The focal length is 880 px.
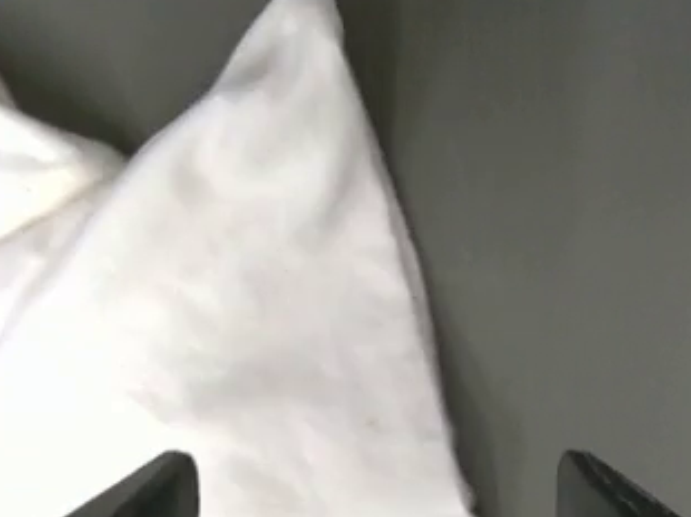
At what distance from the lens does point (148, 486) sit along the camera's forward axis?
0.392 feet

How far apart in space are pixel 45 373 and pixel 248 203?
0.082 m

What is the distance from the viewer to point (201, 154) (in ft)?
0.748

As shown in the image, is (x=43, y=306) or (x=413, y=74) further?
(x=43, y=306)

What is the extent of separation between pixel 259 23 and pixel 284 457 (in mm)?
120

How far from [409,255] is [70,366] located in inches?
4.06

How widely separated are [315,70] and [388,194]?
0.128ft

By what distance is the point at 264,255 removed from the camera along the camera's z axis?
0.778ft

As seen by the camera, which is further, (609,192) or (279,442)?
(279,442)

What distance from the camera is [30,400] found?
257 millimetres

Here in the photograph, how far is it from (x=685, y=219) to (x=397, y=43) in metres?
0.085

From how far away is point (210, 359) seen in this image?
0.249 meters

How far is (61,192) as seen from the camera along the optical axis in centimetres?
24.7

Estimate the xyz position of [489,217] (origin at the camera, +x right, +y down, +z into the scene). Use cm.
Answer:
(3.8, -1.1, 23.3)

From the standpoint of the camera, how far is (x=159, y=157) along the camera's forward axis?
231 millimetres

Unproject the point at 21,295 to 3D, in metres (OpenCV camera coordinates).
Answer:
(-0.095, 0.011, 0.261)

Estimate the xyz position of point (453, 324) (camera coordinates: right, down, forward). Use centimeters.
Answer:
(3.1, 1.9, 24.8)

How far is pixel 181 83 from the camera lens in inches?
9.48

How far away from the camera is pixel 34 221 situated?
25.4 cm

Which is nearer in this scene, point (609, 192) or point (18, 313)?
point (609, 192)

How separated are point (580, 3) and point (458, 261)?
7.3cm
